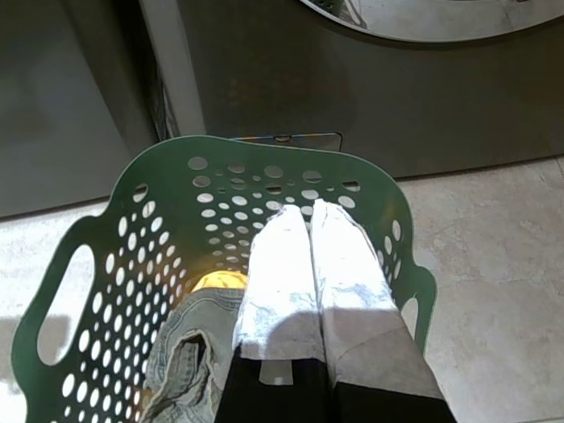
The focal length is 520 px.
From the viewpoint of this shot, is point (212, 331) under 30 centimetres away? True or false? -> False.
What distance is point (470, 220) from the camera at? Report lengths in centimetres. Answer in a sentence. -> Seen from the camera, point (470, 220) lies at a depth of 77 centimetres.
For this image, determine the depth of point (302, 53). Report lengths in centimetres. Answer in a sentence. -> Looking through the camera, point (302, 53) is about 55 centimetres away.
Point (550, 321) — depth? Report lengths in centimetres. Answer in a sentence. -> Relative to the camera, point (550, 321) sits at a depth of 70 centimetres.
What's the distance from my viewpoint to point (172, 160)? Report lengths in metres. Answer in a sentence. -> In camera coordinates, point (172, 160) has a depth of 0.48 metres.
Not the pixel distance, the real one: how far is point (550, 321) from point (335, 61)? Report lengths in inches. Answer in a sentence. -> The straight-line distance between point (550, 321) and point (335, 61) is 18 inches.
